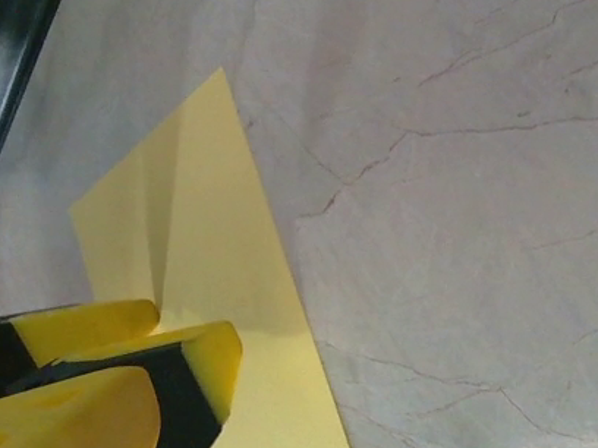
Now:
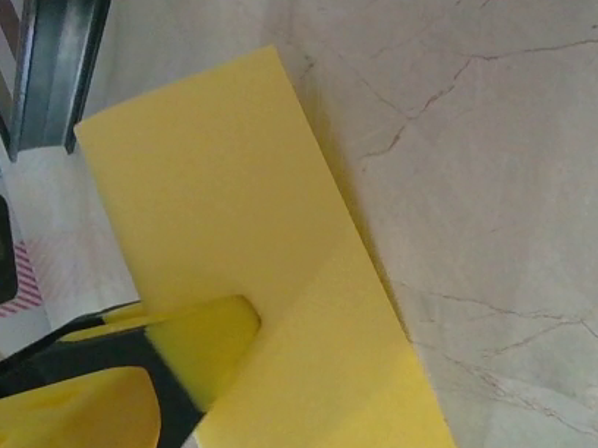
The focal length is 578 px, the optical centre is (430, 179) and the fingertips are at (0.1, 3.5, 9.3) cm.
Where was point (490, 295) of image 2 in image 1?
[414, 359]
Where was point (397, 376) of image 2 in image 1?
[319, 439]
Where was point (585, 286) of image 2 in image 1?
[504, 355]
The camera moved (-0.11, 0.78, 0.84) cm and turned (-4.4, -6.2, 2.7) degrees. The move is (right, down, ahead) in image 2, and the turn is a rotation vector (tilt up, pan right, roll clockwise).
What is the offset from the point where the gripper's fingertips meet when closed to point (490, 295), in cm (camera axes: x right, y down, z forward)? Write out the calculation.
Same point in image 1: (414, 359)
Lens distortion: small, but there's too little parallax to triangulate reliably
Estimated depth ≈ 19.4 cm
Right of the camera = (x - centre x) · depth / focal length = (490 - 430) · 19.4 / 578 = 2.0 cm
Down from the camera = (y - centre y) · depth / focal length = (295 - 179) · 19.4 / 578 = 3.9 cm
From the fingertips = (right, down, depth) - fingertips = (2.0, 3.9, 19.4) - (0.1, 3.5, 9.3) = (1.9, 0.4, 10.1) cm
If I closed now, would that point be between the fingertips? no
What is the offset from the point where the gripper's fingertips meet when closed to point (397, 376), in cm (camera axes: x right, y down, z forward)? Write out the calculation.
Same point in image 1: (319, 439)
Lens distortion: small, but there's too little parallax to triangulate reliably
Estimated depth ≈ 22.2 cm
Right of the camera = (x - centre x) · depth / focal length = (397 - 430) · 22.2 / 578 = -1.3 cm
Down from the camera = (y - centre y) · depth / focal length = (376 - 179) · 22.2 / 578 = 7.6 cm
From the fingertips = (right, down, depth) - fingertips = (-1.3, 7.6, 22.2) - (0.1, 3.5, 9.3) = (-1.4, 4.1, 12.9) cm
If I closed now, would that point be between the fingertips? no
